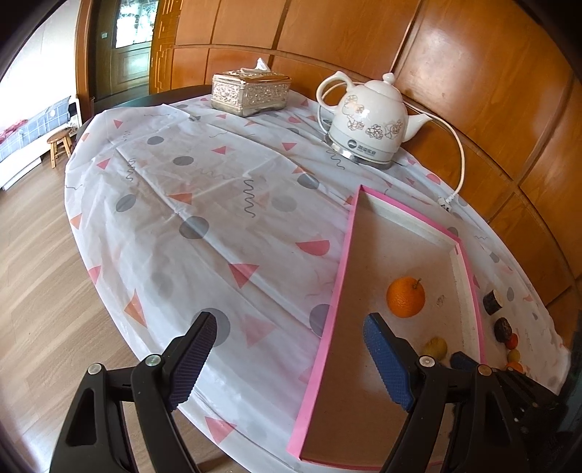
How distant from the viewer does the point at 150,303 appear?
0.519 feet

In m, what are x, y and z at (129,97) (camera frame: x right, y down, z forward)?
(-2.613, -2.566, 2.268)

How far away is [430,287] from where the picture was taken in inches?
9.10

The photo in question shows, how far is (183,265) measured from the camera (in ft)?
0.587

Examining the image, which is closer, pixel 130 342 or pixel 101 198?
pixel 130 342

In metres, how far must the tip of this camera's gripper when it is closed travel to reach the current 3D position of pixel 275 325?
0.044

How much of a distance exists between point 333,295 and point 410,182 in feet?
1.210

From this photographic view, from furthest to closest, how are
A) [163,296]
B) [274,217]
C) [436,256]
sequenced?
1. [436,256]
2. [274,217]
3. [163,296]

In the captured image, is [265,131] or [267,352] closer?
[267,352]

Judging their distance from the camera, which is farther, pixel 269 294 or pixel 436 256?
pixel 436 256

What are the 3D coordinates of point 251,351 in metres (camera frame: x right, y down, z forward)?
(-0.028, 0.071, 0.151)

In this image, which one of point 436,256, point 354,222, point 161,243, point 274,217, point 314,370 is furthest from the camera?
point 436,256

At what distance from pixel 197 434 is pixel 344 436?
11.1 cm

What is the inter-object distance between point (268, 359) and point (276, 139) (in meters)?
0.357

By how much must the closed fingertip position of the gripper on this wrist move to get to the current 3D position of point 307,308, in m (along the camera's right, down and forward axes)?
(0.016, 0.011, 0.053)

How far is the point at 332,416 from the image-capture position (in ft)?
0.426

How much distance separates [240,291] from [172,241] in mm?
82

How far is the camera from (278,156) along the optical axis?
31.5 centimetres

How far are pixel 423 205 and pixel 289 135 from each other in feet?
0.886

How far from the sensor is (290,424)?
0.125 m

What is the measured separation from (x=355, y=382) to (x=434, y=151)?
0.516m

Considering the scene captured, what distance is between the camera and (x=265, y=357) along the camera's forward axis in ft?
0.496

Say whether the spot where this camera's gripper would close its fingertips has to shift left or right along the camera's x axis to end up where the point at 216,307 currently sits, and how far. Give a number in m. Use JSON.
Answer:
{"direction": "left", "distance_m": 0.056}

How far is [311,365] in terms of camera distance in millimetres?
154

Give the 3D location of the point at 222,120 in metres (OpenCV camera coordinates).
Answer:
(-0.139, -0.276, 0.390)

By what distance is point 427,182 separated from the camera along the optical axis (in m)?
0.422

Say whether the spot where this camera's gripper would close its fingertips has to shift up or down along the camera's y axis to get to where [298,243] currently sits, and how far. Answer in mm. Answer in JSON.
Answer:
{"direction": "up", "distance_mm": 46}
